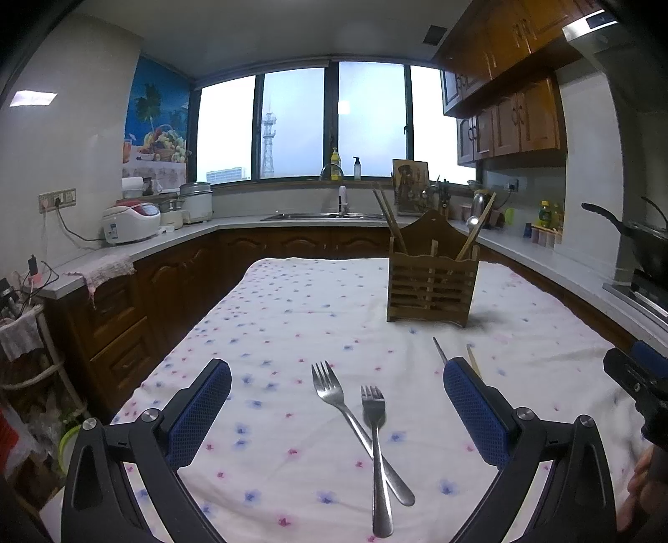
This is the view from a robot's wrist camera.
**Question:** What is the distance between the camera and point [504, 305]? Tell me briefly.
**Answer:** The distance between the lens and point [504, 305] is 49.3cm.

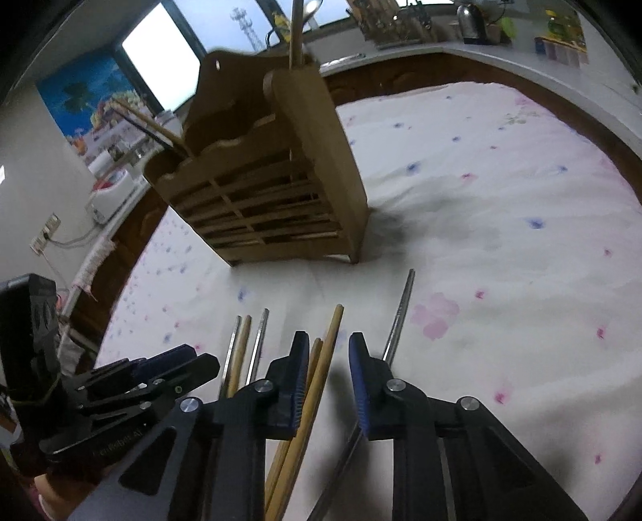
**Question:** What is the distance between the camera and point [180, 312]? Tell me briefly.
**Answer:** The distance between the lens and point [180, 312] is 24.5cm.

